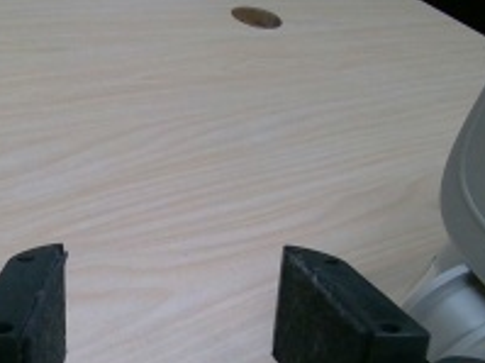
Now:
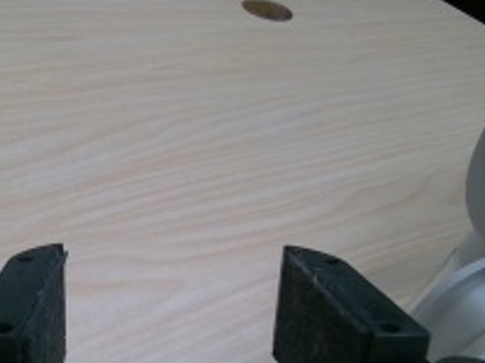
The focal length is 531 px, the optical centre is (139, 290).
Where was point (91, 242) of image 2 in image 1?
[82, 251]
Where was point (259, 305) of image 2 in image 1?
[247, 312]
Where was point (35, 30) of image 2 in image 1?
[26, 41]
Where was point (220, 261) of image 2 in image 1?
[209, 269]
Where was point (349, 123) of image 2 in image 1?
[337, 129]
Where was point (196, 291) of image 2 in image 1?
[184, 298]
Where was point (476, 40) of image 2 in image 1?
[464, 44]
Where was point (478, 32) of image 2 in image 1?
[466, 37]
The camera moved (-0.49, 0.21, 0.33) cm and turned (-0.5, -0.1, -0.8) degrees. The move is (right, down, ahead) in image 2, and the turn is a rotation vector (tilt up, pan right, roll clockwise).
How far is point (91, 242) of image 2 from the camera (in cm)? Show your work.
Same point in image 1: (82, 251)
Lens distortion: small
With the camera's turn undone = (82, 251) rotated by (0.5, 0.1, 0.8) degrees = (83, 246)
Parallax in x = 83 - 91 = -8 px, too small to triangulate
Depth ≈ 26.4 cm
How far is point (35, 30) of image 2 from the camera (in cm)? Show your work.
Same point in image 1: (26, 41)
Lens distortion: small
With the camera's turn undone = (26, 41) rotated by (0.5, 0.1, 0.8) degrees = (30, 34)
Parallax in x = 30 - 35 = -5 px, too small to triangulate
Depth ≈ 40.0 cm
